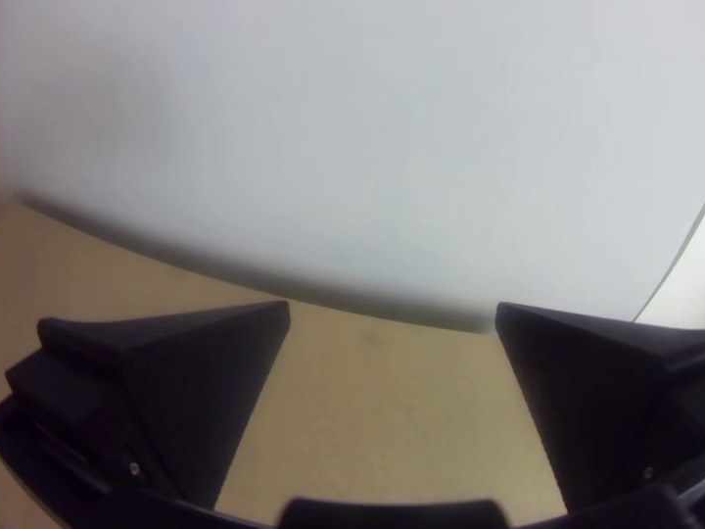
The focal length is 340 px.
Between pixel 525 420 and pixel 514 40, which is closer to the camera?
pixel 514 40

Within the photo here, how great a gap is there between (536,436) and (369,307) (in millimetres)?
366

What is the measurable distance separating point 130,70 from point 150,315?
1.262ft

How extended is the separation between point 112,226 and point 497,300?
0.806 metres

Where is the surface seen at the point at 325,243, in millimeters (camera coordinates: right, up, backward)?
(-43, 33, -539)

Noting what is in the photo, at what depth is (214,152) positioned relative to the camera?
464 mm

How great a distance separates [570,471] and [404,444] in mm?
306

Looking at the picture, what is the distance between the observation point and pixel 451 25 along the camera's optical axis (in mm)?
316

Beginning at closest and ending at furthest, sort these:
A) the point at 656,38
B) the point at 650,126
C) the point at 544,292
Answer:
the point at 656,38 < the point at 650,126 < the point at 544,292

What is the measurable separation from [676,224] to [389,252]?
565 mm

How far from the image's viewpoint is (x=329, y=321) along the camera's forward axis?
0.454 metres

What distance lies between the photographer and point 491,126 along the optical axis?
0.387 meters

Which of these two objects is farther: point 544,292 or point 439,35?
point 544,292

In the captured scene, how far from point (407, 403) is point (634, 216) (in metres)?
0.482

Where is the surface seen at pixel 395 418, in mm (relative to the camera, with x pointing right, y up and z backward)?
(43, -176, -352)

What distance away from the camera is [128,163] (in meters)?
0.498

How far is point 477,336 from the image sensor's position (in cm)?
46.2

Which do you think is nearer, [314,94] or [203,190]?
[314,94]

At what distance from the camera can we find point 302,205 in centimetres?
50.2

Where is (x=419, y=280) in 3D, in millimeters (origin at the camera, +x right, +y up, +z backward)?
(112, -28, -561)

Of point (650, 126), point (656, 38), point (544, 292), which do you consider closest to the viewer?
point (656, 38)

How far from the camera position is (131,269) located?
0.453 metres

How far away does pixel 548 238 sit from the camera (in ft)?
1.564
